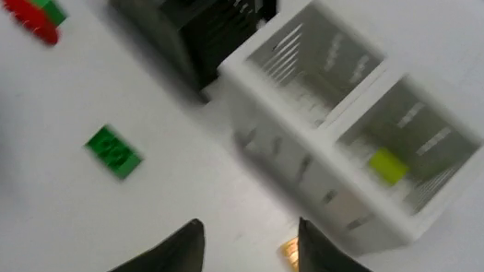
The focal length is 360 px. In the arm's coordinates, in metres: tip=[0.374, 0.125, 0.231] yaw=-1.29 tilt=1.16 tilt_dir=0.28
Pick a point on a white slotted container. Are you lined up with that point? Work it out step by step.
White slotted container: pixel (317, 95)
Going straight down, the gripper lands at: (260, 263)
Offset right in the picture ≈ 0.057 m
Offset up in the picture ≈ 0.168 m
Picture right, in the arm's axes = (cos(yaw), sin(yaw)) = (cos(-1.29), sin(-1.29)) = (0.277, -0.961)
Picture up, in the arm's axes = (-sin(yaw), cos(yaw)) = (0.961, 0.277)
Move = offset right × picture right + offset up × picture up = 0.057 × (0.277, -0.961) + 0.168 × (0.961, 0.277) = (0.177, -0.008) m
Goal = tip + move = (0.374, 0.125) + (0.177, -0.008) = (0.551, 0.117) m
Length of the move = √(0.177² + (-0.008)²) = 0.177 m
Lined up (within 0.02 m)? 0.177 ≥ 0.02, so no
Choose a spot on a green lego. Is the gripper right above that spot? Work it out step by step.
Green lego: pixel (119, 157)
Going straight down, the gripper lands at: (260, 263)
Offset right in the picture ≈ -0.144 m
Offset up in the picture ≈ 0.102 m
Picture right, in the arm's axes = (cos(yaw), sin(yaw)) = (cos(-1.29), sin(-1.29)) = (0.277, -0.961)
Picture up, in the arm's axes = (-sin(yaw), cos(yaw)) = (0.961, 0.277)
Move = offset right × picture right + offset up × picture up = -0.144 × (0.277, -0.961) + 0.102 × (0.961, 0.277) = (0.058, 0.167) m
Goal = tip + move = (0.374, 0.125) + (0.058, 0.167) = (0.432, 0.292) m
Length of the move = √(0.058² + 0.167²) = 0.177 m
Lined up (within 0.02 m)? 0.177 ≥ 0.02, so no
